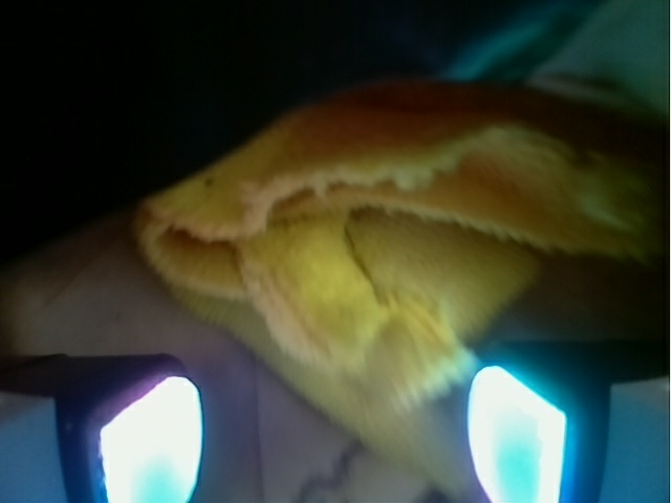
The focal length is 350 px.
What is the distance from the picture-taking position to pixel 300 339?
79 mm

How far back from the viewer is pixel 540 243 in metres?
0.078

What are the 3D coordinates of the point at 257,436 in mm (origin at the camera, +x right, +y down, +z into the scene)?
(-15, 43, 81)

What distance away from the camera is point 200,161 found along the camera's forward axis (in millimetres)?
84

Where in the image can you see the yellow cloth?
(356, 274)

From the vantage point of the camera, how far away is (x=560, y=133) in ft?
0.253

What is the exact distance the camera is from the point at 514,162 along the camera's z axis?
0.252ft

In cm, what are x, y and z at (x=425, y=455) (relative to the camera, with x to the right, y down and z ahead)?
(2.5, 4.7, 8.0)

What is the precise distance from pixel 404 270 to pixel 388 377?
25mm

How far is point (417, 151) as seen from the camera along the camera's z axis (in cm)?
7.8

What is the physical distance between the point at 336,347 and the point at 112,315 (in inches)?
2.12

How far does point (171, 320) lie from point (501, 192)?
3.29 inches

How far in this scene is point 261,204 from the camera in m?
0.080

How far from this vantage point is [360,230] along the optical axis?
0.084m

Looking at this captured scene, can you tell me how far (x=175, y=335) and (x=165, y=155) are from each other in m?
0.044
